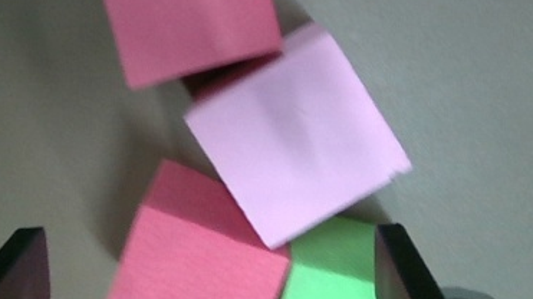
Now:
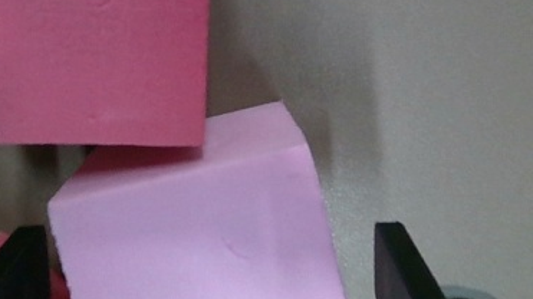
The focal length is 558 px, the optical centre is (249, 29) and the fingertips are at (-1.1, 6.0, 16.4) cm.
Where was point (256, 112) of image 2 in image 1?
[309, 27]
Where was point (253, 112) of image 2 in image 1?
[307, 28]
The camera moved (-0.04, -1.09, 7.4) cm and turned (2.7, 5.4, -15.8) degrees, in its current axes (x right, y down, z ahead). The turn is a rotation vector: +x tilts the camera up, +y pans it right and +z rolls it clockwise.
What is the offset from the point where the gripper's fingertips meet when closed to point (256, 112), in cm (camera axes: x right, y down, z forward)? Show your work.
Same point in image 1: (309, 27)
Lens distortion: small
With the camera's turn undone = (309, 27) rotated by (-2.7, -5.4, 15.8) degrees = (252, 62)
Parallax in y = 62 - 112 = -50 px
Pixels from centre = 62 - 29 = 33 px
Depth = (focal length * move down - pixels from centre * move ahead) / parallax = (558 * (-1.09) - 33 * 7.4) / (-50) = (-608.22 - 244.2) / (-50) = -852.42 / (-50) = 17.0 cm
Right of the camera = (x - centre x) * depth / focal length = (256 - 249) * 17.0 / 558 = 0.2 cm
Down from the camera = (y - centre y) * depth / focal length = (112 - 29) * 17.0 / 558 = 2.5 cm
From the fingertips = (right, down, depth) - fingertips = (0.2, 2.5, 17.0) - (-1.1, 6.0, 16.4) = (1.3, -3.5, 0.6) cm
If I closed now, would that point be between the fingertips? no
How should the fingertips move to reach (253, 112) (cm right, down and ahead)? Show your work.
Same point in image 1: (307, 28)
Lens distortion: small
With the camera's turn undone = (307, 28) rotated by (-2.7, -5.4, 15.8) degrees = (249, 63)
Parallax in y = 63 - 112 = -49 px
Pixels from centre = 63 - 29 = 34 px
Depth = (focal length * move down - pixels from centre * move ahead) / parallax = (558 * (-1.09) - 34 * 7.4) / (-49) = (-608.22 - 251.6) / (-49) = -859.82 / (-49) = 17.5 cm
Right of the camera = (x - centre x) * depth / focal length = (253 - 249) * 17.5 / 558 = 0.1 cm
Down from the camera = (y - centre y) * depth / focal length = (112 - 29) * 17.5 / 558 = 2.6 cm
From the fingertips = (right, down, depth) - fingertips = (0.1, 2.6, 17.5) - (-1.1, 6.0, 16.4) = (1.2, -3.4, 1.1) cm
If I closed now, would that point be between the fingertips? no
